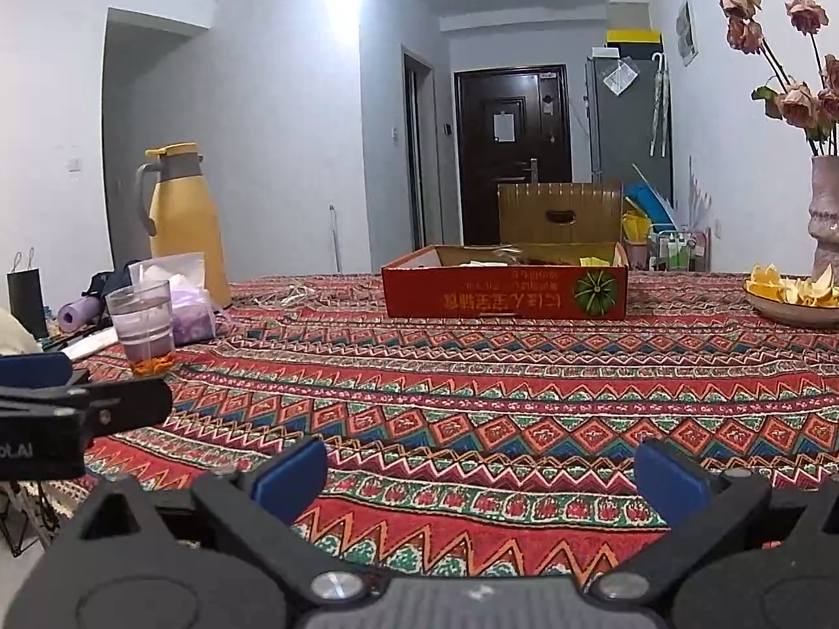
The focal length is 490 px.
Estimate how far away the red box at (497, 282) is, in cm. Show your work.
Actual size: about 32.3 cm
Edges: (383, 284), (626, 281)
Size in the image = sqrt((626 - 383)^2 + (284 - 281)^2) = 243 px
Depth = focal length * actual size / size in the image = 490 * 32.3 / 243 = 65.1 cm
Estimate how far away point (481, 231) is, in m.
5.139
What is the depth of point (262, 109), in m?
2.973
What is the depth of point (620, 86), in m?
2.923
